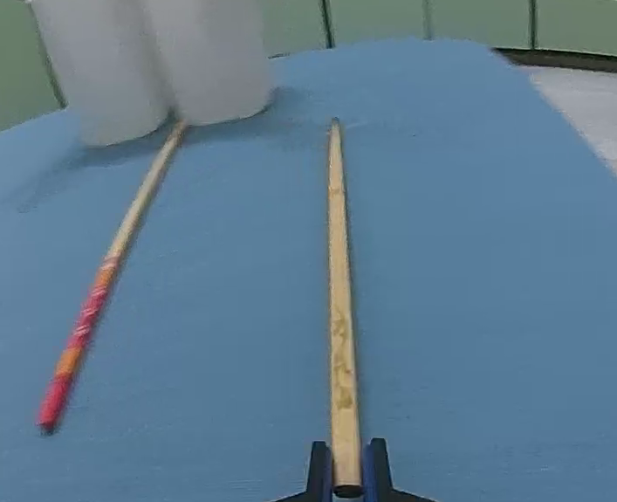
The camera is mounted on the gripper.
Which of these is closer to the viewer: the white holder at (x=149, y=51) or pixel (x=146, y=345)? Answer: pixel (x=146, y=345)
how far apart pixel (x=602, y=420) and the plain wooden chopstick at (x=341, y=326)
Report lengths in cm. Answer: 8.5 cm
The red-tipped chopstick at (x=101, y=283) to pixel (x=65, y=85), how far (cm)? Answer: 17.9 cm
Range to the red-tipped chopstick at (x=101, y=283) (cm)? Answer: 22.4 cm
